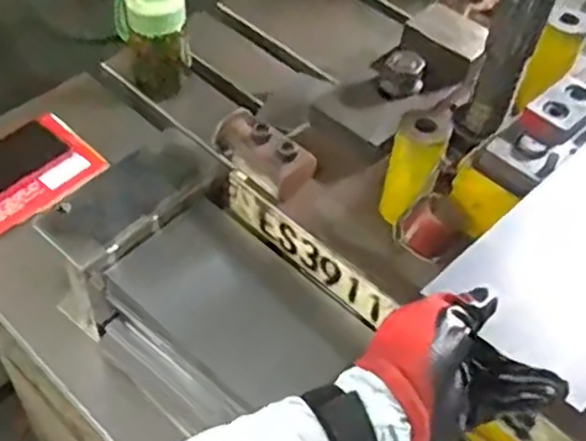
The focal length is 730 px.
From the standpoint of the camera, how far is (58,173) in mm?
815

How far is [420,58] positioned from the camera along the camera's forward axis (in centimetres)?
70.8

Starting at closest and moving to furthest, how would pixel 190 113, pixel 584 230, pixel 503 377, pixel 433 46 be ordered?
1. pixel 503 377
2. pixel 584 230
3. pixel 433 46
4. pixel 190 113

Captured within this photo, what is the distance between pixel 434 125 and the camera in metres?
0.57

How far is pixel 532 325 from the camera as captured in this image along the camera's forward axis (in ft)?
1.56

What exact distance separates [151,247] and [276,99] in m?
0.33

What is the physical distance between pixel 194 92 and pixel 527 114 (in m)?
0.48

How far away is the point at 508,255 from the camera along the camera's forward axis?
51.1 centimetres

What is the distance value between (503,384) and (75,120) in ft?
2.27

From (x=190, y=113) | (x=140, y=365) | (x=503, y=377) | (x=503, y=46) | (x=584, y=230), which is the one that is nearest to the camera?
(x=503, y=377)

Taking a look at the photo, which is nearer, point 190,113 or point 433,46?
point 433,46

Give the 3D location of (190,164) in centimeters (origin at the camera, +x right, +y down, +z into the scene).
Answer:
(-9.3, -4.9, 66.3)

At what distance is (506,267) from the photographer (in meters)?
0.51

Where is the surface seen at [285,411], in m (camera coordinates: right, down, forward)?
(-0.004, 0.102, 0.378)

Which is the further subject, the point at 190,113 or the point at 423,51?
the point at 190,113

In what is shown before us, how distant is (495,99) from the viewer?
2.023 ft

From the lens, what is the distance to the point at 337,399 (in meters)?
0.37

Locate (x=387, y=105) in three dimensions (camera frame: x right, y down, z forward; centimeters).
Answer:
(8.7, -10.4, 69.2)

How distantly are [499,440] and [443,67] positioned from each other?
1.170ft

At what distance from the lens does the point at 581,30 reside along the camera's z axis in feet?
2.23

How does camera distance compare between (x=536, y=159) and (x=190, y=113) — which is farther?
(x=190, y=113)

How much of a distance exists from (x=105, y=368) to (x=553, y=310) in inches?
15.58

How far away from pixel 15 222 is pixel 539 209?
0.54 metres
